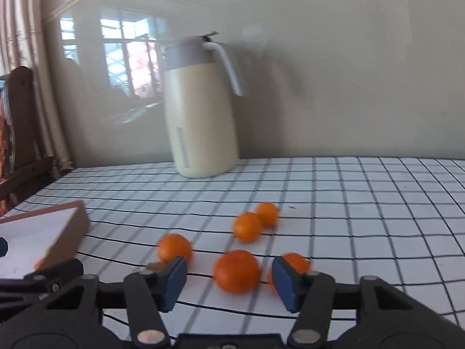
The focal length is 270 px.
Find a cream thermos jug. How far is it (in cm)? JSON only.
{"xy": [199, 116], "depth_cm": 46.3}
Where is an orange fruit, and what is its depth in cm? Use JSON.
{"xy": [236, 269], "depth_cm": 22.5}
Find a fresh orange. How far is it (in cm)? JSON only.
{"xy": [174, 245], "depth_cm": 26.5}
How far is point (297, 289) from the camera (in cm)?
9.1
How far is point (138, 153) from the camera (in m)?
0.707
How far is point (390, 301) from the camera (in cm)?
7.2
